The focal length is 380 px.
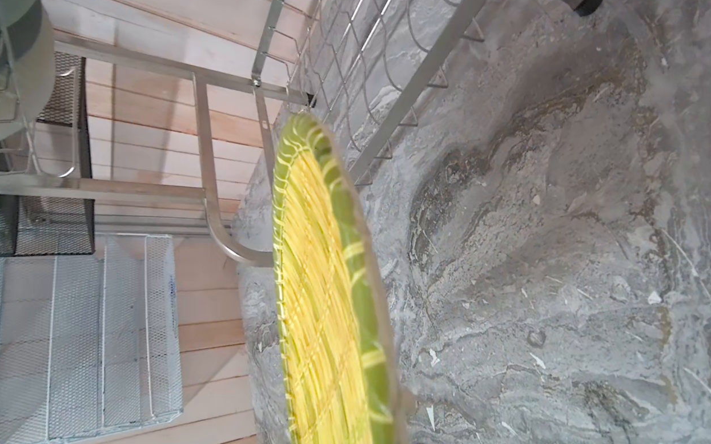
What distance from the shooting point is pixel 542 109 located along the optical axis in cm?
24.7

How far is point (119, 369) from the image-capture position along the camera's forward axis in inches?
28.22

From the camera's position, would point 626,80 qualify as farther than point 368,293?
Yes

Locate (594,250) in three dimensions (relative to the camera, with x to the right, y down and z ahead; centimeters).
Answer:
(14.2, 1.6, 21.2)

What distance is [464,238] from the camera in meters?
0.302

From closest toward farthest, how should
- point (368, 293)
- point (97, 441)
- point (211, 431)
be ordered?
point (368, 293) → point (97, 441) → point (211, 431)

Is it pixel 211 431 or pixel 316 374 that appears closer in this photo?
pixel 316 374

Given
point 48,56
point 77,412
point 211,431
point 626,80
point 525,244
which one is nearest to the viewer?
point 626,80

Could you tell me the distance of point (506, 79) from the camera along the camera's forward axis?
0.897 ft

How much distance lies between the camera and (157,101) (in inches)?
26.27

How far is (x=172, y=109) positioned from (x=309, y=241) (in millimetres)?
616

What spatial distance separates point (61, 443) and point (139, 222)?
0.417m

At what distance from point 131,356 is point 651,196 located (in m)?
0.821

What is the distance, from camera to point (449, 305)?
31.3 centimetres

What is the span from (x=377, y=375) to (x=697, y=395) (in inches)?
7.61

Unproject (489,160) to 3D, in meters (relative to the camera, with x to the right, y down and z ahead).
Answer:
(0.102, -0.043, 0.283)

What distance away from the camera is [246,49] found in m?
0.614

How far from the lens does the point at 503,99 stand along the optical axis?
27.5cm

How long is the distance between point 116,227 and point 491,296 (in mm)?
844

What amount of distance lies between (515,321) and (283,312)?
0.521 feet

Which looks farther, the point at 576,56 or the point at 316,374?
the point at 576,56

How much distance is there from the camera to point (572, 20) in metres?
0.232

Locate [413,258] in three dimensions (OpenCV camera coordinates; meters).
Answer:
(0.056, 0.033, 0.357)
